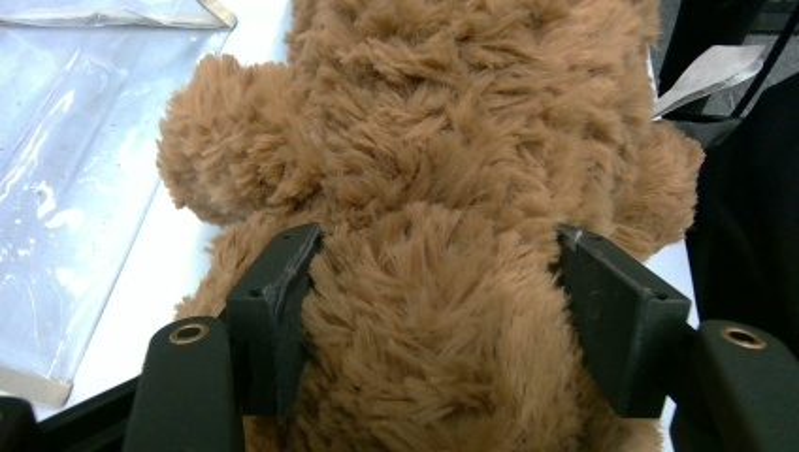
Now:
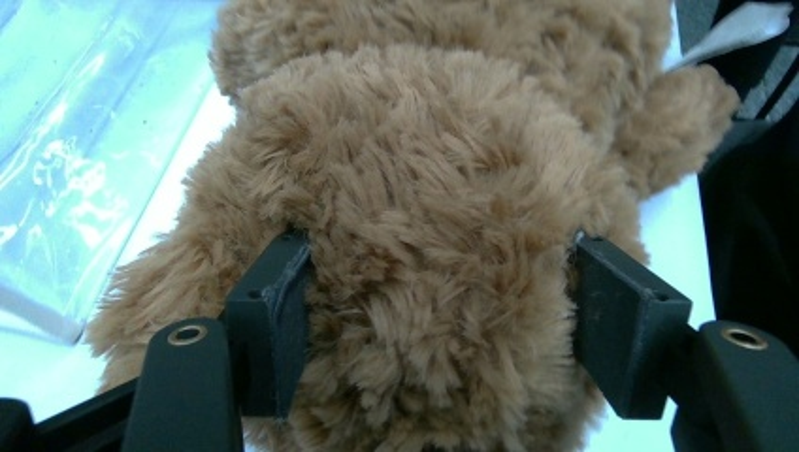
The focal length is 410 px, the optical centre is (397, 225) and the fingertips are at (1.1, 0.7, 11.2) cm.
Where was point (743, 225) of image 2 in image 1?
[718, 229]
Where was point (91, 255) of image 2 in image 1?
[74, 307]
